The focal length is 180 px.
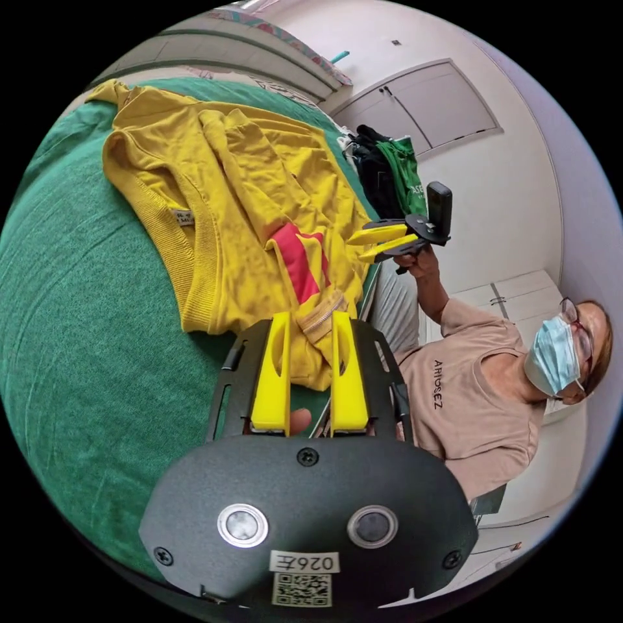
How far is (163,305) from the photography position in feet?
0.424

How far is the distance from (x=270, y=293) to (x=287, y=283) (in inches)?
0.86

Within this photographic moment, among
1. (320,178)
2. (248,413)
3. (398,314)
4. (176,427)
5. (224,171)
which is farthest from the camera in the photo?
(398,314)

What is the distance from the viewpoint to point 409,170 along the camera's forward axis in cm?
55.5

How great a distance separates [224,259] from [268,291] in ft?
0.186

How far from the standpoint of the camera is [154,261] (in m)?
0.125

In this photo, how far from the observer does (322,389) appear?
0.730 ft

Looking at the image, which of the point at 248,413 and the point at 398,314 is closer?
the point at 248,413

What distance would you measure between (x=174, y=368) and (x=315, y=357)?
149 millimetres

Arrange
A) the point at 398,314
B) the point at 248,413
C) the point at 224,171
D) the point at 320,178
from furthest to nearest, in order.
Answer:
the point at 398,314, the point at 320,178, the point at 224,171, the point at 248,413

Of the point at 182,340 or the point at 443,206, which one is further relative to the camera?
the point at 443,206

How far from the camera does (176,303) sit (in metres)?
0.137

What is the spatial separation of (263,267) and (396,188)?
25.92 inches

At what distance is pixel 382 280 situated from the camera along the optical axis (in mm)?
526

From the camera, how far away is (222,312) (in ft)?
0.467

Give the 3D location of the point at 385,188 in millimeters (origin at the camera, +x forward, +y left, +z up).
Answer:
(550, -268, 482)

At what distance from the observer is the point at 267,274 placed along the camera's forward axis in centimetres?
19.2

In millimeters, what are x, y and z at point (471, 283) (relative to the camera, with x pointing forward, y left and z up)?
(1930, -2172, 467)

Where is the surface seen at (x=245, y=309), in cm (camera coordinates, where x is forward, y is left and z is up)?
(16.9, 6.6, 0.8)

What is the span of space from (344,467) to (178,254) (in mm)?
195

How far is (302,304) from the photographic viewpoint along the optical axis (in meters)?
0.211

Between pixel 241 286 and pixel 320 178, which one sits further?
pixel 320 178

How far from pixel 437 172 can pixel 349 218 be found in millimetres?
2100
